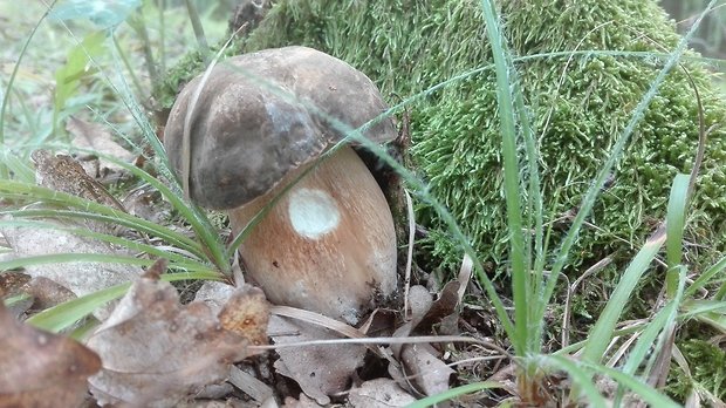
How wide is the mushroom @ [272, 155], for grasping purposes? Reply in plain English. Around 9 cm, I'd say.
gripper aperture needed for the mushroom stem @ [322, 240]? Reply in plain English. Looks like 7 cm.
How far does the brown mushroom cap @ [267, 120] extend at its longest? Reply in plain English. My estimate is 9 cm.
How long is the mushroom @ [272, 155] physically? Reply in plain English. It measures roughly 12 cm.
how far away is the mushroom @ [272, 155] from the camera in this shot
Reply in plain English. 37 cm or so.
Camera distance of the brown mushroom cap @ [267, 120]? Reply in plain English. Roughly 37 cm from the viewpoint.
